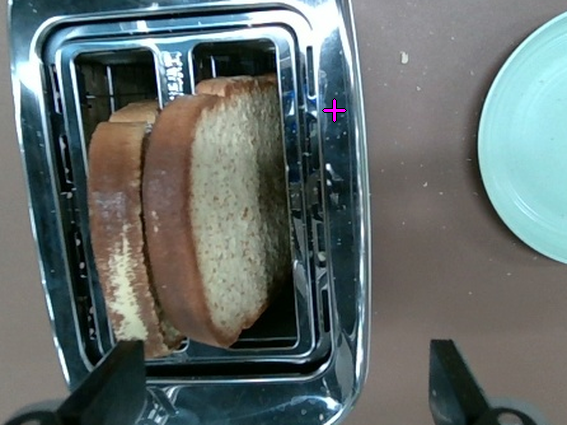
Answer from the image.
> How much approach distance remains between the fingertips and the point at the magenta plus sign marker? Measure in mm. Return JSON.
{"result_mm": 49}
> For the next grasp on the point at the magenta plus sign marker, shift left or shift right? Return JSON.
{"result": "right"}
